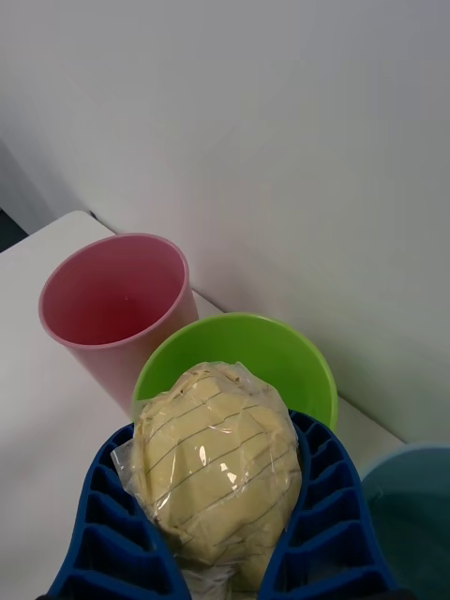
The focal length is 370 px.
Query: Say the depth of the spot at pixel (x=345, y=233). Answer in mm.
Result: Around 327 mm
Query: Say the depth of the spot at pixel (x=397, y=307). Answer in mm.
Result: Around 333 mm
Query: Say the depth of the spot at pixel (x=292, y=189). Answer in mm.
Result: Around 343 mm
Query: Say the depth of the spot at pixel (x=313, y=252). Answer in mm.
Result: Around 373 mm
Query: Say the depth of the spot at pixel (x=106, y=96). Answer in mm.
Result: Around 493 mm
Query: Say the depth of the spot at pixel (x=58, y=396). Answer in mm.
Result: Around 570 mm
